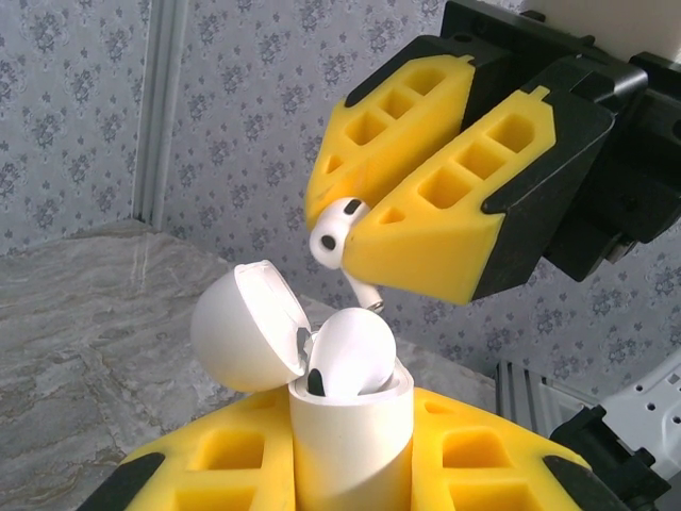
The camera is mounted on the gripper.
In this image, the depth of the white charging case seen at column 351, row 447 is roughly 0.06 m.
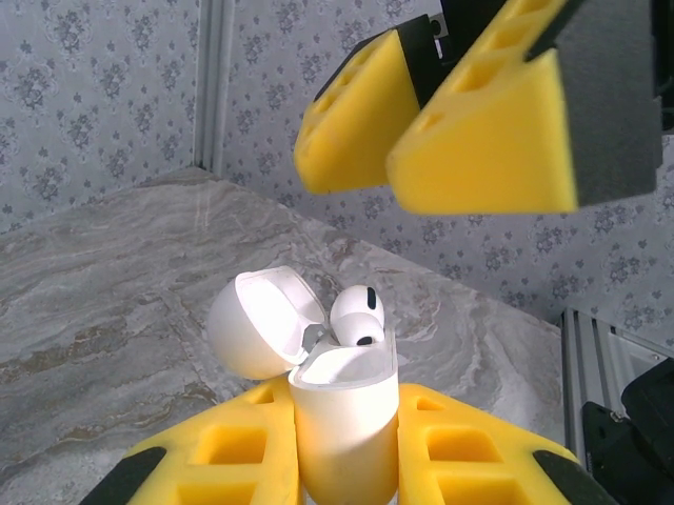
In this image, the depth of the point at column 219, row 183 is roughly 0.77 m.
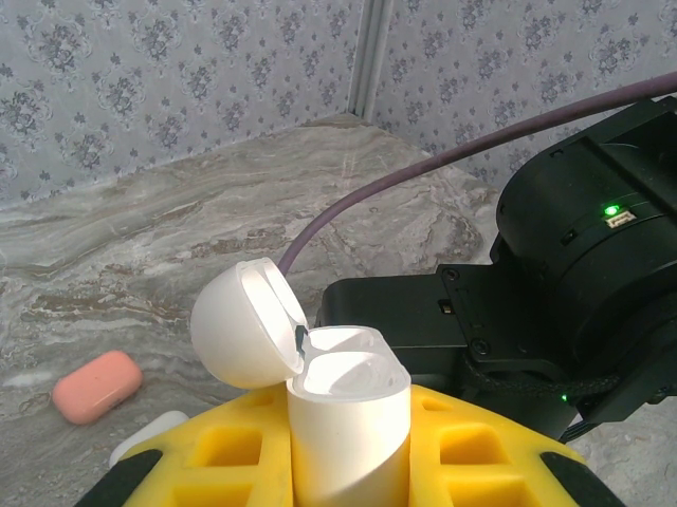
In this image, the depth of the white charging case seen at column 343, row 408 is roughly 0.06 m.
